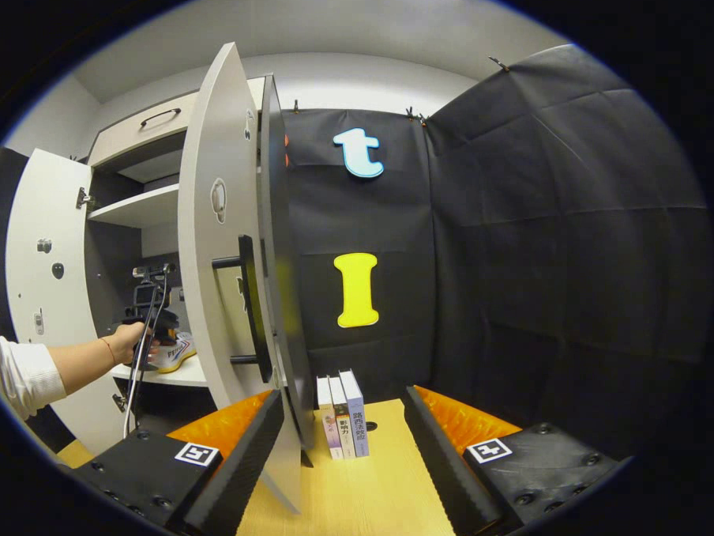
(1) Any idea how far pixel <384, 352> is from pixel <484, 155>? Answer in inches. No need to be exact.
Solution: 38 inches.
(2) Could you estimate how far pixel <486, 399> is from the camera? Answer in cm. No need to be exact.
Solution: 77 centimeters.
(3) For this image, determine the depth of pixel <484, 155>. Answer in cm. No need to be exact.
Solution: 75 centimeters.
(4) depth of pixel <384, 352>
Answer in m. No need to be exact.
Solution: 1.02 meters.
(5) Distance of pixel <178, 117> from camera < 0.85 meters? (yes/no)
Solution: Yes.
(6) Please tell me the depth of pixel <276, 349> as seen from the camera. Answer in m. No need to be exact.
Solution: 0.42 meters.
